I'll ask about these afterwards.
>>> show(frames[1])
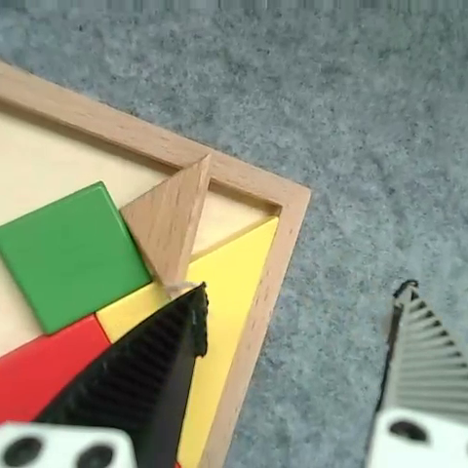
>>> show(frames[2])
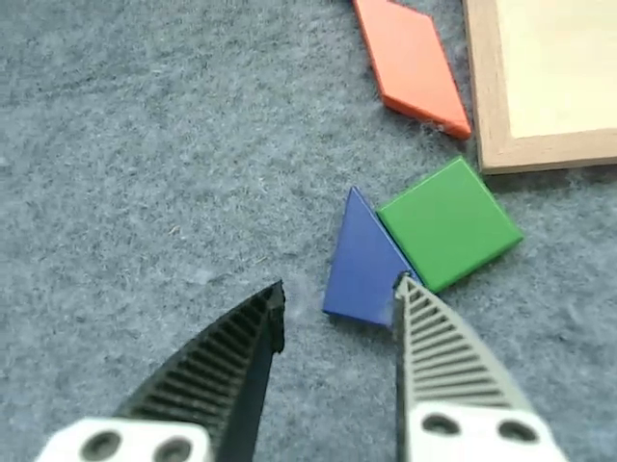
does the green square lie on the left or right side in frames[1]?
left

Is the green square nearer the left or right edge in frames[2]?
right

